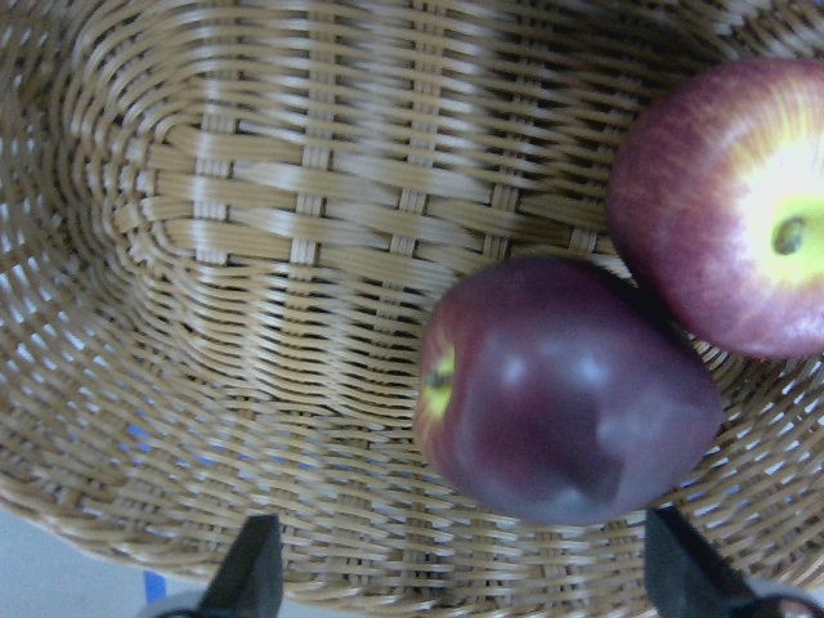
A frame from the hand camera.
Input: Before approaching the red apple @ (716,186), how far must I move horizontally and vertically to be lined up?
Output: 0.058 metres to the right, then 0.089 metres up
